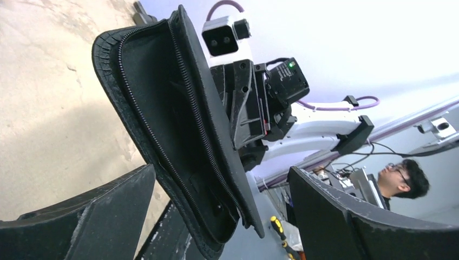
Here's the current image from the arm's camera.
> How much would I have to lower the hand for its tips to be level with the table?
0.197 meters
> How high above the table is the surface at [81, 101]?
0.000 meters
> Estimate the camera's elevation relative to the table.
0.256 meters
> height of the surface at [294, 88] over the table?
0.267 meters
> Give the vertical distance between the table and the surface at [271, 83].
0.239 meters
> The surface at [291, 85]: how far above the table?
0.265 meters
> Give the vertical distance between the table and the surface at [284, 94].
0.249 meters
